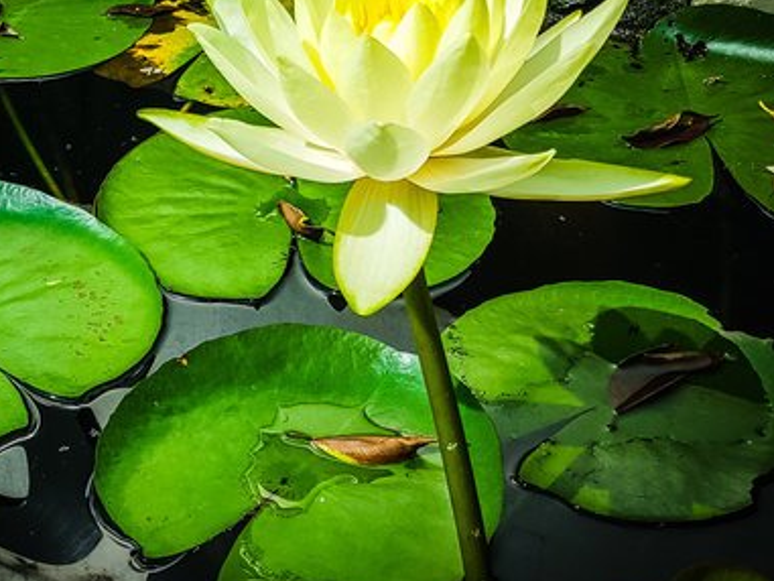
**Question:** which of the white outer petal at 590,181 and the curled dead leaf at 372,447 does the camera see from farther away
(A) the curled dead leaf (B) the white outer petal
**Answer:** (A)

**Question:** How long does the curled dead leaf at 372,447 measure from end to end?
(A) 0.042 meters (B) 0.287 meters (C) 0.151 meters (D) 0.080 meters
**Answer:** (A)

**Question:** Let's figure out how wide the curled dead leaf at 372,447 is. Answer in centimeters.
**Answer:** 1.1 centimeters

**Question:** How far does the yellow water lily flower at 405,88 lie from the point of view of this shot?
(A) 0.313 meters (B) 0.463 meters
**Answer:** (B)

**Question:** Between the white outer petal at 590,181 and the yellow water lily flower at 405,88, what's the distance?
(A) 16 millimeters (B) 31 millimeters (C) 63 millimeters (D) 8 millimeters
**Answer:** (C)

